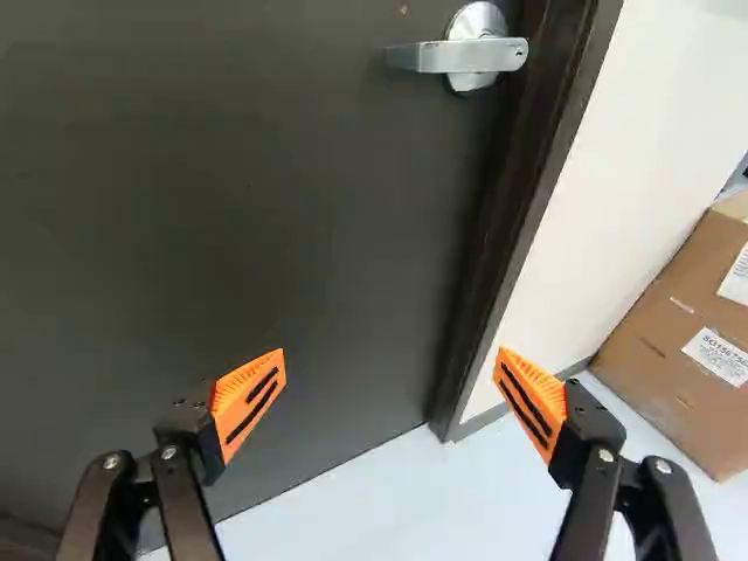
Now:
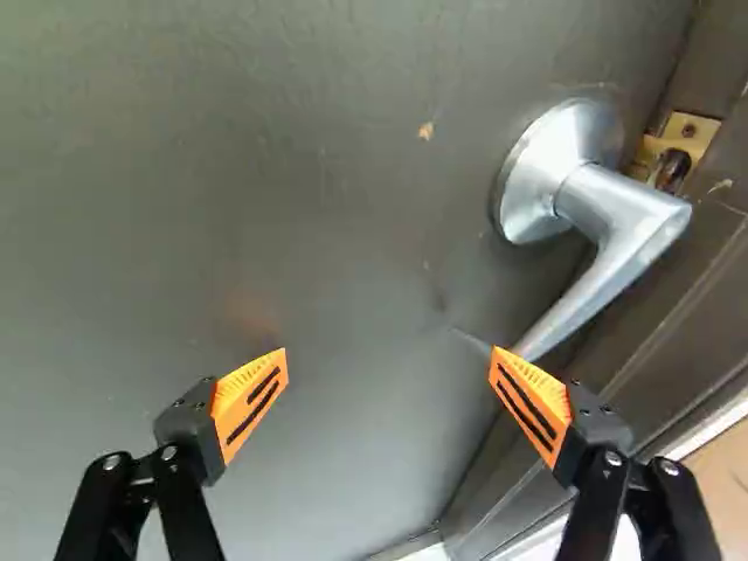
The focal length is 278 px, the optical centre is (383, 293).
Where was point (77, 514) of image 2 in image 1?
on the gripper
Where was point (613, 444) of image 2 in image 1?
on the gripper
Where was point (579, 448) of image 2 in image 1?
on the gripper
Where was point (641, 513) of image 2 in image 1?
on the gripper
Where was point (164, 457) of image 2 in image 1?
on the gripper
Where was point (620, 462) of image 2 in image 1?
on the gripper
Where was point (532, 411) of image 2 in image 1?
on the gripper
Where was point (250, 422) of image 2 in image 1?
on the gripper
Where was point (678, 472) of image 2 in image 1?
on the gripper
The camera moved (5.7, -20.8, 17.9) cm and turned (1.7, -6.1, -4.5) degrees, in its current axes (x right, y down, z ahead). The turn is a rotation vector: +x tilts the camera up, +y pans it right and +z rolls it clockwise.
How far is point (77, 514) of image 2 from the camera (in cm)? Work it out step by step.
In image 1: it moves with the camera, so can't triangulate
Depth: about 8.1 cm
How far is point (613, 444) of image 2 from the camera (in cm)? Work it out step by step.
In image 1: it moves with the camera, so can't triangulate
Depth: about 11.1 cm
